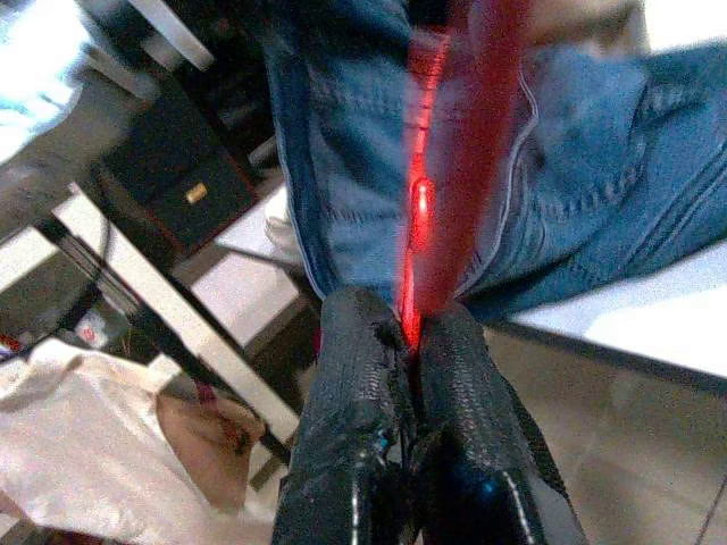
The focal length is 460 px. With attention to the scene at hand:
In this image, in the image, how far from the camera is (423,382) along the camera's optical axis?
0.070 m

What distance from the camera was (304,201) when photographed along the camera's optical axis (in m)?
0.286

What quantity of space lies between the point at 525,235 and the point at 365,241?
99mm

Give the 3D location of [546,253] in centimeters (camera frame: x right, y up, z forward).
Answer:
(9.5, 0.7, 24.0)

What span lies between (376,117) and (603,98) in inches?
5.09

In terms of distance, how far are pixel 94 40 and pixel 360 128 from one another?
5.56 inches

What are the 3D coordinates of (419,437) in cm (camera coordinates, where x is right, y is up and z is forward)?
(0.8, -2.4, 6.4)

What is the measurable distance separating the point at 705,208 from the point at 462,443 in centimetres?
23.1

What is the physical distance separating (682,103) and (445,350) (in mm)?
278

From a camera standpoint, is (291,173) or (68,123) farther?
(291,173)

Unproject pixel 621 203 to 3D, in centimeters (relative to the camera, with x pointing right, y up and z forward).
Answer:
(13.4, 3.3, 24.0)

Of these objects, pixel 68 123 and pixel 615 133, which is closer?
pixel 68 123

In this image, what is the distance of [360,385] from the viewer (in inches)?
2.45

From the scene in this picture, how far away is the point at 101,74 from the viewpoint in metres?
0.195

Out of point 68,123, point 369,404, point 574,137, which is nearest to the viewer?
point 369,404

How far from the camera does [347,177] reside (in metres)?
0.295

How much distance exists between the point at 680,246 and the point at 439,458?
230mm

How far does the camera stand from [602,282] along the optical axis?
0.242m

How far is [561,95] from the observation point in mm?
267

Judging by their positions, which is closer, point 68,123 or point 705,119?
point 68,123

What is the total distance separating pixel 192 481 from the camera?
22.67 inches

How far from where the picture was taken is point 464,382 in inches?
2.61

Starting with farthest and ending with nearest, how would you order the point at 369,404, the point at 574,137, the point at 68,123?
the point at 574,137 > the point at 68,123 > the point at 369,404
